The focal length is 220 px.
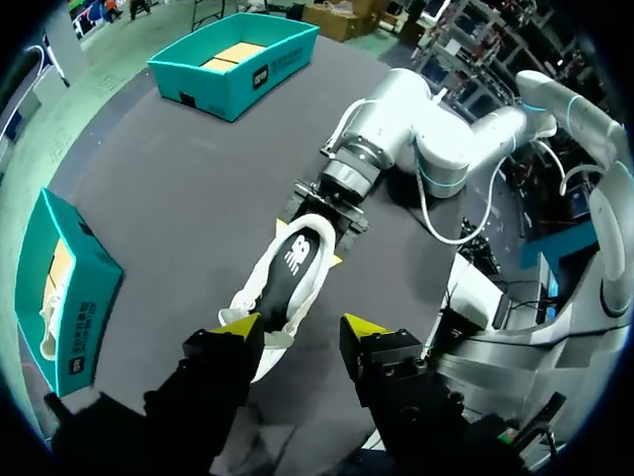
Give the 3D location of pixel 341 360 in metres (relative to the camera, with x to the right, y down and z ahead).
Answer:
(0.045, 0.222, 0.343)

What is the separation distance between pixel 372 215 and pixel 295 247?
18.3cm

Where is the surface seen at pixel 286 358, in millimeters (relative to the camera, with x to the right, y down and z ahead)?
(-52, 209, 328)

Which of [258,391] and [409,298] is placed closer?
[258,391]

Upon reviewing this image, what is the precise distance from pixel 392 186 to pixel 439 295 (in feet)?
0.882

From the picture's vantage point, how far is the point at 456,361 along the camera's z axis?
19.74 inches

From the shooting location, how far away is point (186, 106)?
15.83 inches

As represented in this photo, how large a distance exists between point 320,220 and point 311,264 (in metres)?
0.090

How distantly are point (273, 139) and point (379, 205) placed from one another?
0.267 m

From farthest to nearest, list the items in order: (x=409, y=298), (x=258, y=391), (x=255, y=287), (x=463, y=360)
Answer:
(x=463, y=360)
(x=409, y=298)
(x=258, y=391)
(x=255, y=287)

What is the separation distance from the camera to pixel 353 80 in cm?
53.0

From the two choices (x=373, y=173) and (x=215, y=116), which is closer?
(x=373, y=173)

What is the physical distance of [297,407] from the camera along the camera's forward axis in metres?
0.305

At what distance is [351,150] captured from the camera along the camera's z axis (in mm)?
297

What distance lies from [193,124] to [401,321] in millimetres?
632

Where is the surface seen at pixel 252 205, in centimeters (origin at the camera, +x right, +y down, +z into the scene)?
(-11.9, -6.0, 38.0)

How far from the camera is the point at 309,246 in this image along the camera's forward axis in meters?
0.340

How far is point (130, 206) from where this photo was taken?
32.4cm

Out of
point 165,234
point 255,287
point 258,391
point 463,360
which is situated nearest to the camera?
point 255,287

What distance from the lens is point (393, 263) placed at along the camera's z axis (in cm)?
40.7

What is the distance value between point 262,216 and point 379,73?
26.32 inches

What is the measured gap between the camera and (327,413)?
1.014 ft

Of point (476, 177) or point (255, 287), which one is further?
point (476, 177)
